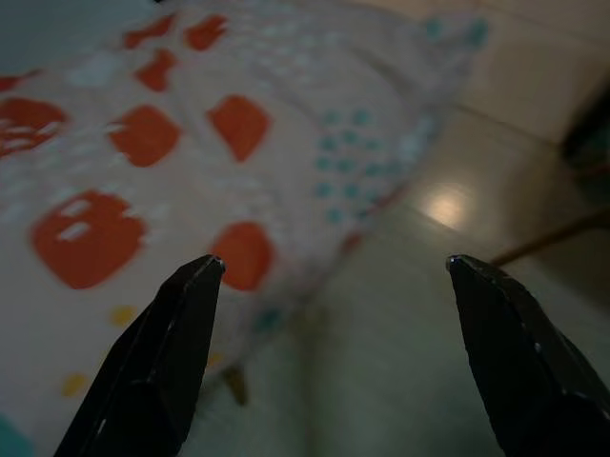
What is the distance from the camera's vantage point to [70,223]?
0.296 meters

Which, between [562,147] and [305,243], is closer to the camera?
[305,243]

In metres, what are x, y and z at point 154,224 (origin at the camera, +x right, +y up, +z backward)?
(-0.124, 0.003, -0.314)

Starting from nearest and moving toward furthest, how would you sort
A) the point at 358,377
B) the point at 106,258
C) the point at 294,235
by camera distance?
the point at 106,258, the point at 294,235, the point at 358,377

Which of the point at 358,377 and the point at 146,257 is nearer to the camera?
the point at 146,257

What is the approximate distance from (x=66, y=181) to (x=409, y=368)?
706 millimetres

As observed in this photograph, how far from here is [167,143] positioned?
365 mm

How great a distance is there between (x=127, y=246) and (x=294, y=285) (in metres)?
0.160

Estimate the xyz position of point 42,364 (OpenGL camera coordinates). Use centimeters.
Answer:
(-17.1, -8.8, -24.8)

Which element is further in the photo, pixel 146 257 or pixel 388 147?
pixel 388 147

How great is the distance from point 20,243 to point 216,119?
19.4 centimetres

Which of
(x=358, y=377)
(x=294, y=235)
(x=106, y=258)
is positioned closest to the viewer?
(x=106, y=258)

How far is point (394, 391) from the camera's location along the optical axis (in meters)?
0.788

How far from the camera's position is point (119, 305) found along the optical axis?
275 mm

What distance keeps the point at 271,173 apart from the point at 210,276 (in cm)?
26.8

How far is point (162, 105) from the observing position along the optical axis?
0.389 m

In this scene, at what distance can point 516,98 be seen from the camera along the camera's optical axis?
89.9 cm

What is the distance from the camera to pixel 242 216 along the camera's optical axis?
0.342 m

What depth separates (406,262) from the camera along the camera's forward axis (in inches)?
33.81

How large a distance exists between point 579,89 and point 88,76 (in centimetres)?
101.8

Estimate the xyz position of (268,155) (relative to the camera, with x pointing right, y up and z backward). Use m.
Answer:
(-0.038, 0.068, -0.368)

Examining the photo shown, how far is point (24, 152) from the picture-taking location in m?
0.323

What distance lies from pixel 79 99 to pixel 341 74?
0.262 meters
